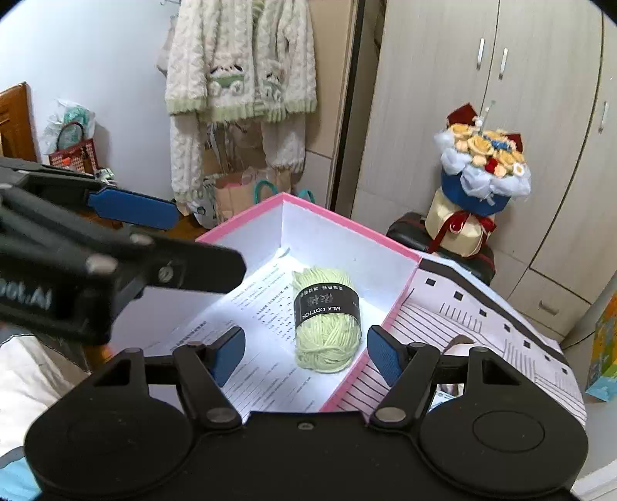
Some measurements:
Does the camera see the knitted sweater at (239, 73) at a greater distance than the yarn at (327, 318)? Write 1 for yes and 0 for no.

1

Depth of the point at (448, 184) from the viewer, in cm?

61.9 cm or so.

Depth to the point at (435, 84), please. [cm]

Roughly 67.8 cm.

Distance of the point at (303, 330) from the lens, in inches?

About 11.1 in.

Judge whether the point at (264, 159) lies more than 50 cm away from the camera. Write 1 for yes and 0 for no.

1

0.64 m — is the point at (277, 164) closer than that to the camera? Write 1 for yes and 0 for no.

0

